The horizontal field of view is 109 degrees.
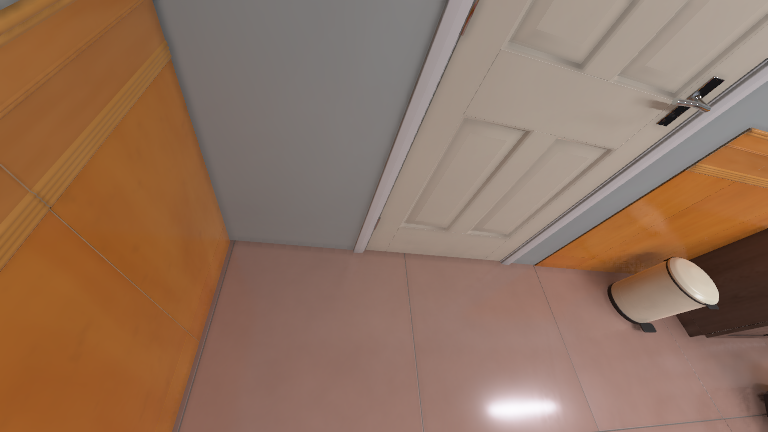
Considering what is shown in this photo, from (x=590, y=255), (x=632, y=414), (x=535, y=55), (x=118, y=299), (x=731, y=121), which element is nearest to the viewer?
(x=118, y=299)

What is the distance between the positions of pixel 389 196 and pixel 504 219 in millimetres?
553

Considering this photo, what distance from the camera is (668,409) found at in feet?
4.397

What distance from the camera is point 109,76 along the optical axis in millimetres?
447

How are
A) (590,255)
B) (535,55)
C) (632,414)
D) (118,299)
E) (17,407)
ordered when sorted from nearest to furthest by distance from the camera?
1. (17,407)
2. (118,299)
3. (535,55)
4. (632,414)
5. (590,255)

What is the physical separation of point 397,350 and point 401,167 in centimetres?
75.7

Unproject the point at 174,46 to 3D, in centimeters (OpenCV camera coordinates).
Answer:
(-45.3, -36.6, 60.3)

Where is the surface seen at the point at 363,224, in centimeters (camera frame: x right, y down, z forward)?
(-8.7, 3.6, 118.0)

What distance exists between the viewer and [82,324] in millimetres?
451

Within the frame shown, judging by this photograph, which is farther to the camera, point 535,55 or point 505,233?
point 505,233

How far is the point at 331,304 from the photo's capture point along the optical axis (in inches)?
47.21

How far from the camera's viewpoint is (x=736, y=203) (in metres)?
1.213

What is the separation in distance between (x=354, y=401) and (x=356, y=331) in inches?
9.58

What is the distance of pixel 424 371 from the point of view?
1.145 metres

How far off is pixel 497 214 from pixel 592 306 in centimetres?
94.4

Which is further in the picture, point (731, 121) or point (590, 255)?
point (590, 255)

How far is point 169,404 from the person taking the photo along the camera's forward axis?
80.9cm

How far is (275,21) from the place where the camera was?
22.65 inches

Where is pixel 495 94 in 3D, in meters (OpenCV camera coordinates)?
(0.295, -0.322, 0.739)

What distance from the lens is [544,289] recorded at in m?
1.561

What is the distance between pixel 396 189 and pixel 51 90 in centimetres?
82.4

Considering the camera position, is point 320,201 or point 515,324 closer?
point 320,201

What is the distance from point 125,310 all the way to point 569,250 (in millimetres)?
1781
